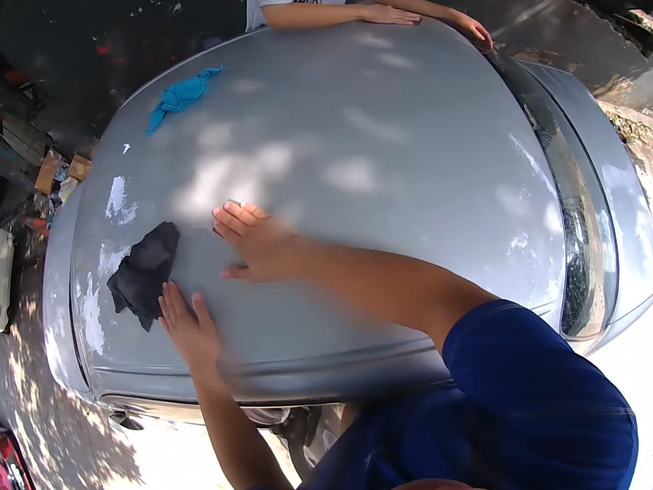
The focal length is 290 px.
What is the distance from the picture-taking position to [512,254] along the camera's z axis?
43.7cm

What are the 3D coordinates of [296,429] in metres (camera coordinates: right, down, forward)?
(-0.115, 0.682, 0.901)

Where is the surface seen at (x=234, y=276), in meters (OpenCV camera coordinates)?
(-0.151, 0.051, 0.453)

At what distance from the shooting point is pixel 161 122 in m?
0.623

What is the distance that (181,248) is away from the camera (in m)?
0.516

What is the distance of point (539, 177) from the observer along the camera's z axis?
45.2 centimetres

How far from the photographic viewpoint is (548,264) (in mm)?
432

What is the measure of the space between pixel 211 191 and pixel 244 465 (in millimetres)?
499

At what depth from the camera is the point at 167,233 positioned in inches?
20.69

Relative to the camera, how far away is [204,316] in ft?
1.477

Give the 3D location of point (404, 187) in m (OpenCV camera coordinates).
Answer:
(0.131, -0.098, 0.468)

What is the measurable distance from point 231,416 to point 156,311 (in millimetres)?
261

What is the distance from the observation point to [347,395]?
45.9 centimetres

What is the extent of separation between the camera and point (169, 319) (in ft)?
1.530
